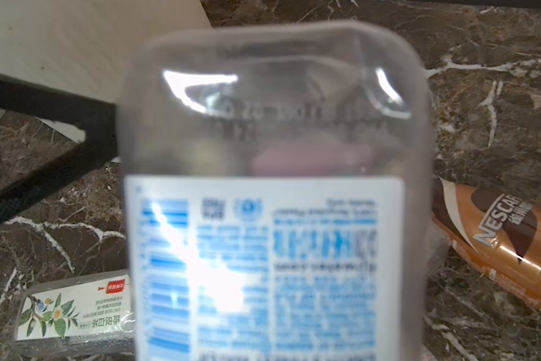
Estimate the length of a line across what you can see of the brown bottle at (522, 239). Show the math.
Real span ≈ 5.5 cm
Opposite edges: (498, 284), (539, 209)
Span in pixels = sqrt((539 - 498)^2 + (284 - 209)^2) = 85 px
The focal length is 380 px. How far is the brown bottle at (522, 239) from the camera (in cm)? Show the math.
Distance from the camera = focal length * real span / span in pixels = 380 * 5.5 / 85 = 24.6 cm
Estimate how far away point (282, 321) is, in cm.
5.3
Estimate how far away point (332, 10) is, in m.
0.477
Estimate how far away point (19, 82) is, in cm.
12.9
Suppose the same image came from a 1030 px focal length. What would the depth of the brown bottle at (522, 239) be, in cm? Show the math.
Distance from the camera = focal length * real span / span in pixels = 1030 * 5.5 / 85 = 66.6 cm
